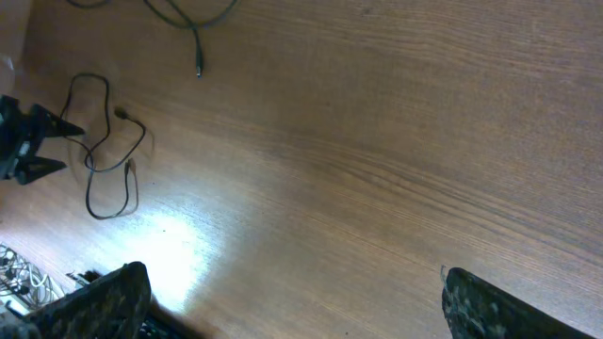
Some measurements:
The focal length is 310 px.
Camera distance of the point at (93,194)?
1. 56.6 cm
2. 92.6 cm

1

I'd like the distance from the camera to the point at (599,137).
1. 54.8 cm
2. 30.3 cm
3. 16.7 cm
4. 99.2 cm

2

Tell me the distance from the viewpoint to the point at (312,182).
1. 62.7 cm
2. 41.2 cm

2

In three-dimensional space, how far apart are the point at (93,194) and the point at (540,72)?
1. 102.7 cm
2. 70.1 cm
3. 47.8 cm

2

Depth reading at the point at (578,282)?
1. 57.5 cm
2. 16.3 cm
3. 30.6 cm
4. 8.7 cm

3

